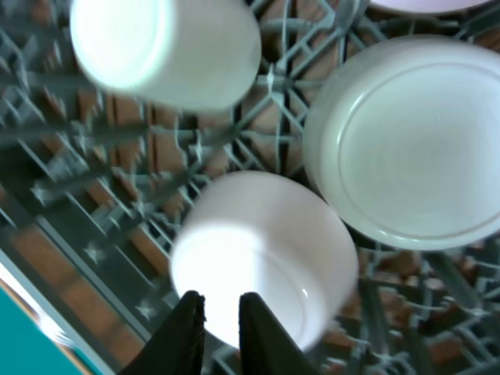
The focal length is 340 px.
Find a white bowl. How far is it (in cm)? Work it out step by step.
Position in the image: (429, 134)
Edges: (401, 247), (456, 41)
Span in pixels = sqrt((456 - 401)^2 + (247 - 41)^2) = 213 px
Real span ≈ 9.5 cm
Depth = focal length * real span / span in pixels = 340 * 9.5 / 213 = 15.2 cm
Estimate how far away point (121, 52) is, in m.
0.145
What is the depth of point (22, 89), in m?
0.292
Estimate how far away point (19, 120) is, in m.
0.303
